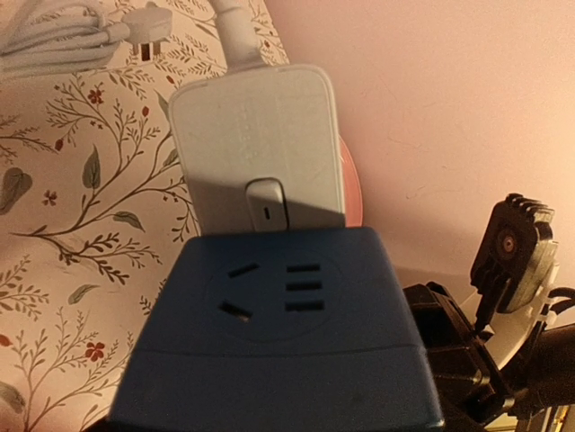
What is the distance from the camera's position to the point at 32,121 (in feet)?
0.488

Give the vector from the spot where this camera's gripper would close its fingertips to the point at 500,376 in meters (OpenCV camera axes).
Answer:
(0.112, 0.034, 0.022)

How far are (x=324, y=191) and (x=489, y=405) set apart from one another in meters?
0.139

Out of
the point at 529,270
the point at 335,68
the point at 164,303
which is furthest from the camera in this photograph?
the point at 335,68

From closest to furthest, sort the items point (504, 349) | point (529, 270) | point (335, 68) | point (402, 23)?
point (529, 270) → point (504, 349) → point (402, 23) → point (335, 68)

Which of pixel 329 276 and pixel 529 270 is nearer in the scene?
pixel 329 276

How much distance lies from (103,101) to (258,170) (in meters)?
0.192

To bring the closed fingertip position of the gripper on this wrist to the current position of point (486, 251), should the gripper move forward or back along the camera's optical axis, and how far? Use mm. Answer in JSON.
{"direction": "forward", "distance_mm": 37}

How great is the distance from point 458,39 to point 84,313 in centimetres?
58.8

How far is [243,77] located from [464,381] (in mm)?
150

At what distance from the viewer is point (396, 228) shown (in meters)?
0.558

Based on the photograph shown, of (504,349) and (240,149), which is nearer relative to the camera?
(240,149)

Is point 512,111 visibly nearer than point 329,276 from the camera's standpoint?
No

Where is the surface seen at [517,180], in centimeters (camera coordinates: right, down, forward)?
(39.8, -5.4, 42.0)

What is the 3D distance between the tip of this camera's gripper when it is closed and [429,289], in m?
0.115

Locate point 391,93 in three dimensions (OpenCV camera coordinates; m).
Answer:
(0.184, -0.204, 0.480)

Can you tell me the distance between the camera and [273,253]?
77mm

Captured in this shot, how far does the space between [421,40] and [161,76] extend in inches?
16.37

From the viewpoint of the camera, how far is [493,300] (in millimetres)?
120

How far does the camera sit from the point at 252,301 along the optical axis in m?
0.060

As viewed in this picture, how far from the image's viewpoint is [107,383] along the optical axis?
0.158 metres

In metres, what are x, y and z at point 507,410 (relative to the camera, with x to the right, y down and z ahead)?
(0.112, 0.100, 0.103)

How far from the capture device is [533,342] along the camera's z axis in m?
0.118

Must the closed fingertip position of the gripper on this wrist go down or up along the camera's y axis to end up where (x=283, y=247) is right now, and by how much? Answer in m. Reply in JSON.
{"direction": "up", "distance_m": 0.043}

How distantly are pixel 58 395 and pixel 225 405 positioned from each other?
17.8cm

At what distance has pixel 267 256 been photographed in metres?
0.076

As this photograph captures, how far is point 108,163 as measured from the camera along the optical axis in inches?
7.75
